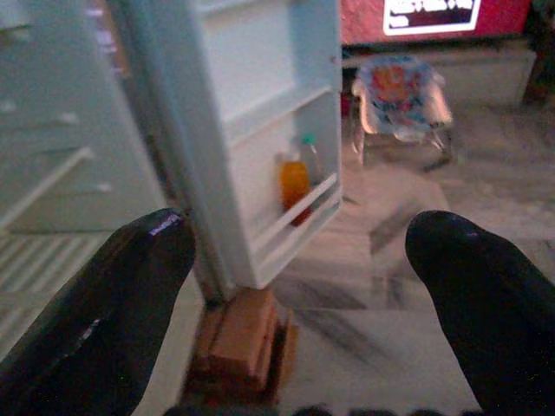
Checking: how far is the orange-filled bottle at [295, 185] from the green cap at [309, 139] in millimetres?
107 mm

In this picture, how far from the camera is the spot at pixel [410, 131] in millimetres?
1462 mm

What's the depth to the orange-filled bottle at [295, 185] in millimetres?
794 mm

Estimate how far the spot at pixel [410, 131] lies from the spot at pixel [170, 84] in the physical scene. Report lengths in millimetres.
1192 mm

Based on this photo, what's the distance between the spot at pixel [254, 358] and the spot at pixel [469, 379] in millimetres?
732 mm

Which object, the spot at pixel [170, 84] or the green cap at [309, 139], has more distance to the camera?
the green cap at [309, 139]

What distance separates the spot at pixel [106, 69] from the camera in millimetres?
389 mm

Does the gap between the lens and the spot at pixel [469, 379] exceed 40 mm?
yes

